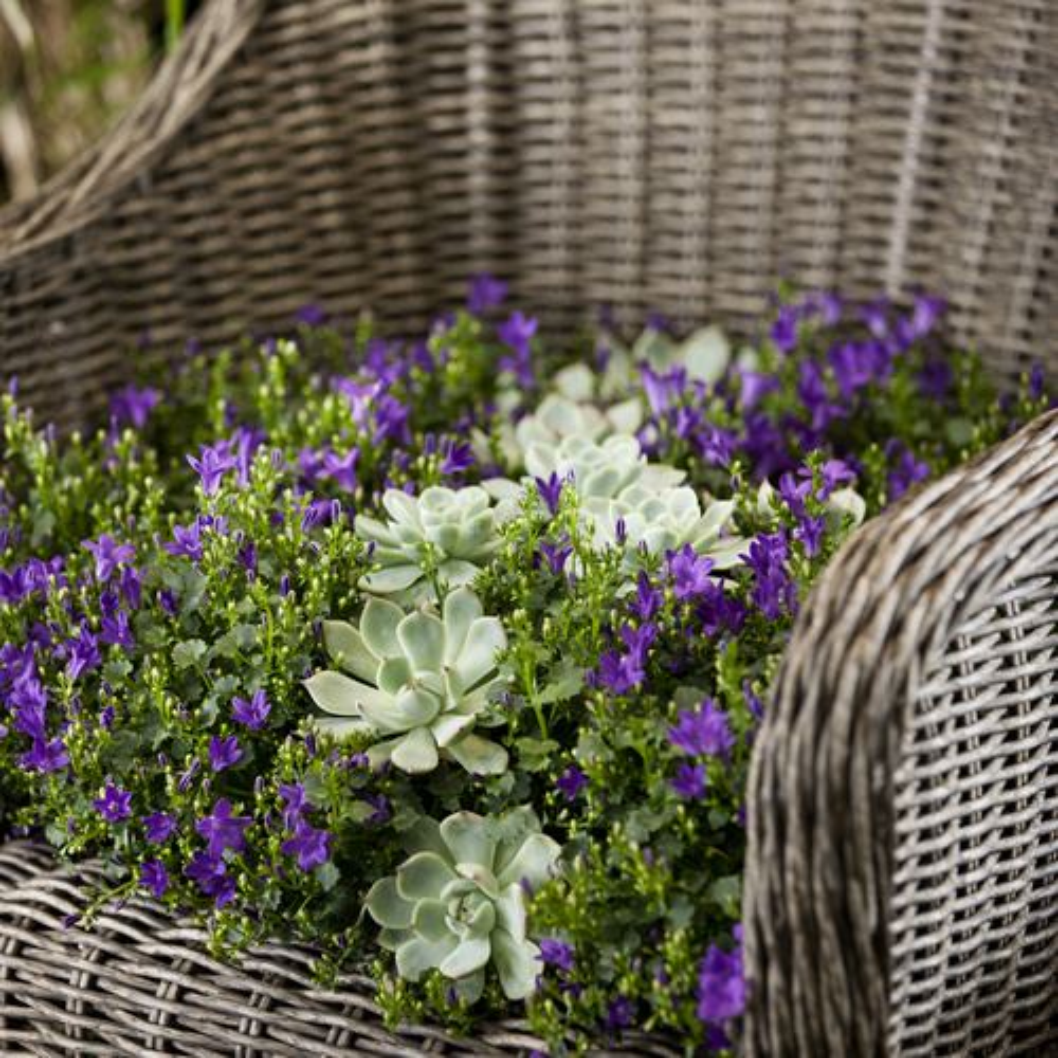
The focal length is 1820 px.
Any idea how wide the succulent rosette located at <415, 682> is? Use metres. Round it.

0.11 metres.

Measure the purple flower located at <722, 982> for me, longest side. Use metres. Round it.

0.05 metres.

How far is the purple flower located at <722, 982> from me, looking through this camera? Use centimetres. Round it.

93 centimetres.

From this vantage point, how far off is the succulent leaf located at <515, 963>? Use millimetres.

1030 millimetres.

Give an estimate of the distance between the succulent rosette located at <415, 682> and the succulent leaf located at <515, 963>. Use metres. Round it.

0.17 metres.

